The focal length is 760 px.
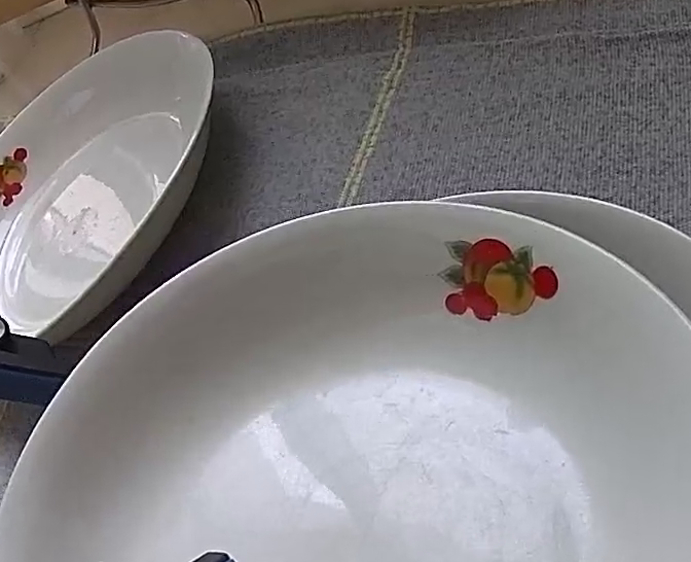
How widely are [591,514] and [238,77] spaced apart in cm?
27.2

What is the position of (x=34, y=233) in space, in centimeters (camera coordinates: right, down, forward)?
(-15.5, -2.7, 35.8)

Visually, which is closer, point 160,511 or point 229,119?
point 160,511

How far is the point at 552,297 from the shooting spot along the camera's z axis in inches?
5.94

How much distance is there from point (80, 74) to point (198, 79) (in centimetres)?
10.2

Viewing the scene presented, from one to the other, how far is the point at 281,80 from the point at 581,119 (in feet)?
0.47

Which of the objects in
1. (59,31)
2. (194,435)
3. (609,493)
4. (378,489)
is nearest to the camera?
(609,493)

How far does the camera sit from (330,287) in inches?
7.08

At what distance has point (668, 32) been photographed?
23.8 cm

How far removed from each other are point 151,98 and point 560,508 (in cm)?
28.2

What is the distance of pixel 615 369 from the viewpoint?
0.14m

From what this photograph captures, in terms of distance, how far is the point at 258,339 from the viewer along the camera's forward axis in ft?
0.61

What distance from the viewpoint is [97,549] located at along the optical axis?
0.17 m

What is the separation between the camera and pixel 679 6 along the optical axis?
24.1cm

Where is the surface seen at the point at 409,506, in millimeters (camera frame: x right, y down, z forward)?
(13, 48, 159)

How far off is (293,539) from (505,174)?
134 mm

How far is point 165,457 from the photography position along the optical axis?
7.23 inches

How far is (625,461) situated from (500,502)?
29 millimetres

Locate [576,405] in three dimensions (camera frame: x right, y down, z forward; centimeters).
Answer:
(4.6, 2.4, 14.6)

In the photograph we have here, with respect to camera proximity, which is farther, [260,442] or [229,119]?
[229,119]

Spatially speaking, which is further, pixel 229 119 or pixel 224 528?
pixel 229 119

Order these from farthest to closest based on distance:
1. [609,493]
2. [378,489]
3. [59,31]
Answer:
[59,31], [378,489], [609,493]

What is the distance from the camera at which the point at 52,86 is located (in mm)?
379
